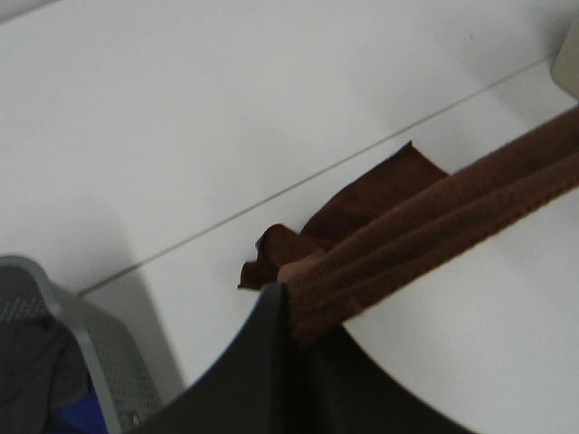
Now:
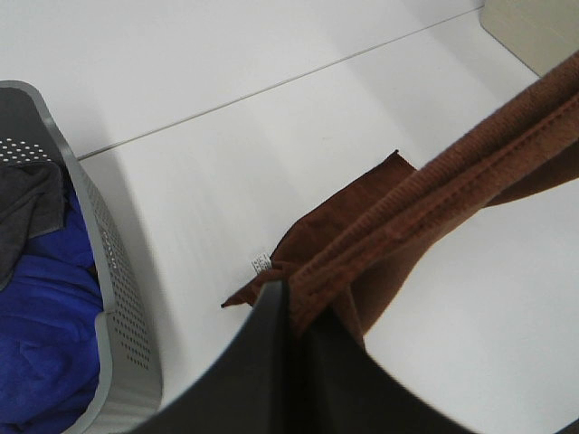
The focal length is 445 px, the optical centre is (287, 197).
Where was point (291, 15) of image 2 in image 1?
[325, 84]
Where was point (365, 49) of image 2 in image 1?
[414, 121]
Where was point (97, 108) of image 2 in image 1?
[118, 217]
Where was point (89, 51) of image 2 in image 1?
[106, 147]
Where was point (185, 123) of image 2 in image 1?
[215, 230]
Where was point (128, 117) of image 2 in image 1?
[152, 227]
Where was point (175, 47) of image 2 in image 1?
[199, 134]
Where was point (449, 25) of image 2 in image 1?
[513, 83]
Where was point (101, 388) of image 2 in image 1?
out of view
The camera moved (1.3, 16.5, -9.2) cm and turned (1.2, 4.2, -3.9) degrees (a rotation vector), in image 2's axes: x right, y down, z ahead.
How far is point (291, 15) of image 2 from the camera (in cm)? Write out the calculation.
Match in image 1: (325, 84)
Lens distortion: small
With the camera's turn undone = (325, 84) rotated by (-1.2, -4.2, 3.9) degrees = (299, 96)
Disparity in y = 96 - 15 = 81 px
Pixels from centre = 96 - 197 = -101 px
Depth = (focal length * move down - pixels from centre * move ahead) / disparity = (445 * 16.5 - (-101) * (-9.2)) / 81 = (7342.5 - 929.2) / 81 = 6413.3 / 81 = 79.2 cm
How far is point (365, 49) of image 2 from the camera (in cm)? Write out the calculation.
Match in image 1: (414, 121)
Lens distortion: small
With the camera's turn undone = (414, 121) rotated by (-1.2, -4.2, 3.9) degrees = (383, 139)
Disparity in y = 139 - 49 = 90 px
Pixels from centre = 139 - 197 = -58 px
Depth = (focal length * move down - pixels from centre * move ahead) / disparity = (445 * 16.5 - (-58) * (-9.2)) / 90 = (7342.5 - 533.6) / 90 = 6808.9 / 90 = 75.7 cm
